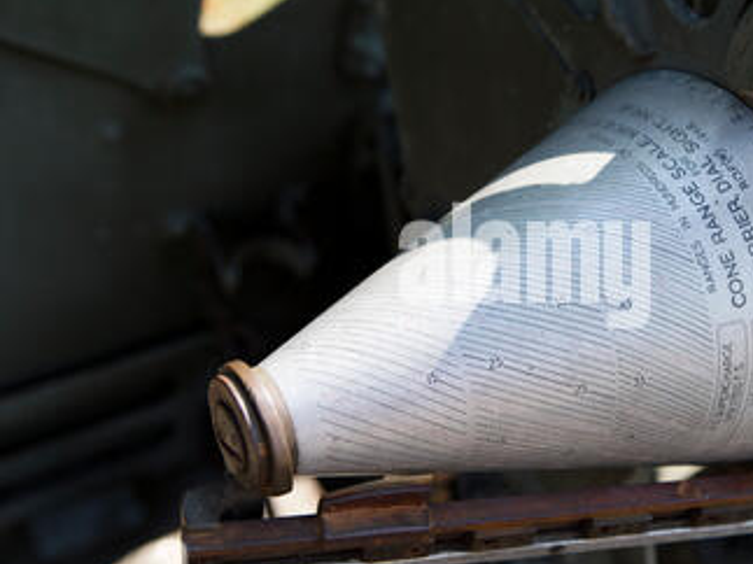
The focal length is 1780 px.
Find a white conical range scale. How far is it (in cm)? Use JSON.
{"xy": [574, 311], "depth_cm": 60.3}
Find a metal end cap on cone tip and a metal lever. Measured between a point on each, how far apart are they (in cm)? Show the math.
Metal end cap on cone tip: pixel (252, 429), depth ≈ 56.7 cm
Metal lever: pixel (472, 527), depth ≈ 62.4 cm
Difference in the image plane ≈ 7.8 cm
Depth difference = 62.4 − 56.7 = 5.7 cm
Total distance = √(difference in the image plane² + depth difference²) = √(7.8² + 5.7²) = 9.7 cm
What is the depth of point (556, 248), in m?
0.610
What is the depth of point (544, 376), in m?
0.600
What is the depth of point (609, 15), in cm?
68.9
